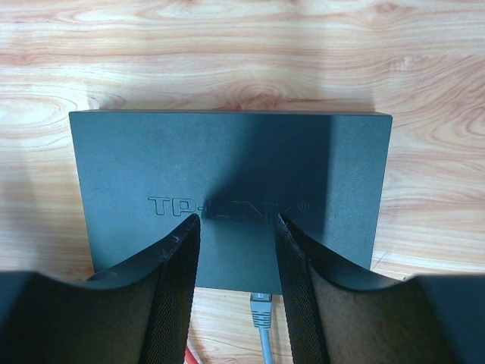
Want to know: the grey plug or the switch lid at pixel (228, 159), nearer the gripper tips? the switch lid
